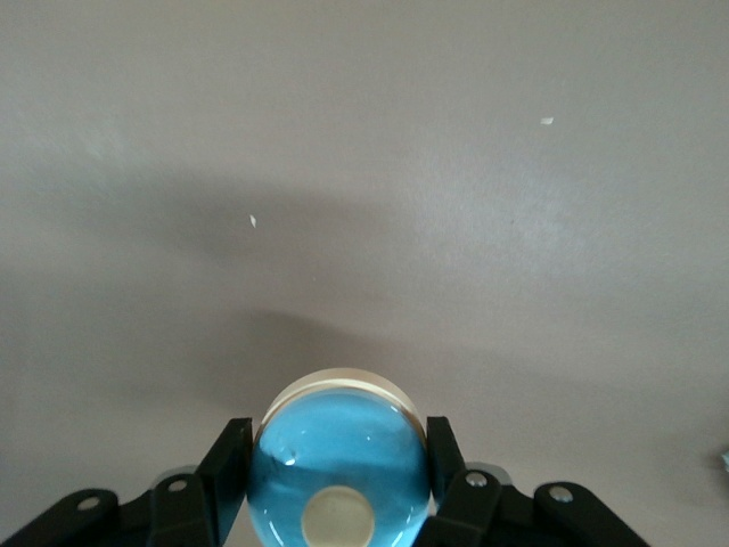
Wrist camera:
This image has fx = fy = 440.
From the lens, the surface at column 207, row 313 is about 24.9 centimetres away.
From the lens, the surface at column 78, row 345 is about 25.3 centimetres away.
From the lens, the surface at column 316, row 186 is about 23.9 centimetres away.
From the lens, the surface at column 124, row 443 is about 26.0 centimetres away.
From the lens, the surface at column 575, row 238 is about 24.0 centimetres away.
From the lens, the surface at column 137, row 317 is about 25.0 centimetres away.
